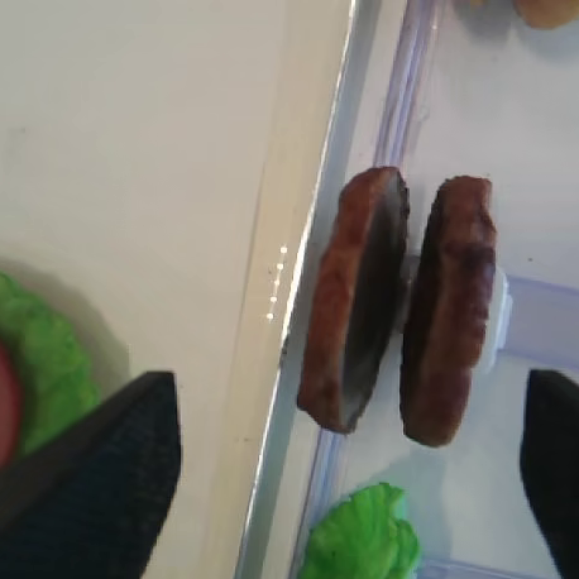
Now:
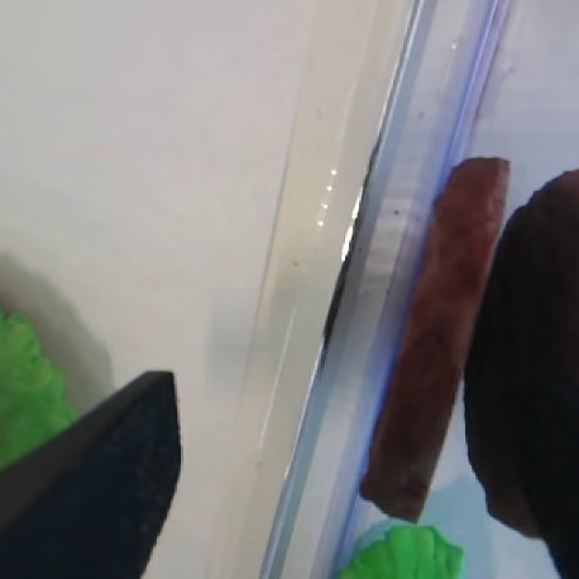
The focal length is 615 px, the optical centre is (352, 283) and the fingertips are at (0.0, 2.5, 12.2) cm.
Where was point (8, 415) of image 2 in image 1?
[48, 392]
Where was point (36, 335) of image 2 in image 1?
[71, 330]
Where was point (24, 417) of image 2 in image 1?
[60, 394]
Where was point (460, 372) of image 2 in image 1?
[352, 298]
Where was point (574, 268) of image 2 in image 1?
[439, 236]
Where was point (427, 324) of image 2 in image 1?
[330, 267]
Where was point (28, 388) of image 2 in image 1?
[64, 369]
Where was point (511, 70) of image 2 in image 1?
[426, 117]
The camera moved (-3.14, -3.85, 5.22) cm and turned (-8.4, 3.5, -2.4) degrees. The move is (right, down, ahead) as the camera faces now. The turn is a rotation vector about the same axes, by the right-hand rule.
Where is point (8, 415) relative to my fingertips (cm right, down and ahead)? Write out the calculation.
Same point in image 1: (48, 392)
Lens distortion: small
With the camera's turn undone = (48, 392) rotated by (8.4, -3.5, 2.4) degrees = (2, 289)
Shift in y = 289 - 415 = -126 px
Pixels from centre = 289 - 283 = 6 px
Depth = (focal length * move down - pixels from centre * move ahead) / shift = (615 * (-3.85) - 6 * 5.22) / (-126) = (-2367.75 - 31.32) / (-126) = -2399.07 / (-126) = 19.0 cm
Right of the camera = (x - centre x) * depth / focal length = (8 - 352) * 19.0 / 615 = -10.6 cm
Down from the camera = (y - centre y) * depth / focal length = (415 - 283) * 19.0 / 615 = 4.1 cm
From the fingertips = (right, down, depth) - fingertips = (-10.6, 4.1, 19.0) - (0.0, 2.5, 12.2) = (-10.6, 1.6, 6.8) cm
Would closing now pinch that exact spot? no
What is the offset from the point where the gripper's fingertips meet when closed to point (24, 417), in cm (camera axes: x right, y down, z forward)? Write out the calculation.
Same point in image 1: (60, 394)
Lens distortion: small
With the camera's turn undone = (60, 394) rotated by (8.4, -3.5, 2.4) degrees = (14, 291)
Shift in y = 291 - 417 = -126 px
Pixels from centre = 291 - 283 = 8 px
Depth = (focal length * move down - pixels from centre * move ahead) / shift = (615 * (-3.85) - 8 * 5.22) / (-126) = (-2367.75 - 41.76) / (-126) = -2409.51 / (-126) = 19.1 cm
Right of the camera = (x - centre x) * depth / focal length = (24 - 352) * 19.1 / 615 = -10.2 cm
Down from the camera = (y - centre y) * depth / focal length = (417 - 283) * 19.1 / 615 = 4.2 cm
From the fingertips = (right, down, depth) - fingertips = (-10.2, 4.2, 19.1) - (0.0, 2.5, 12.2) = (-10.2, 1.7, 6.9) cm
Would closing now pinch that exact spot? no
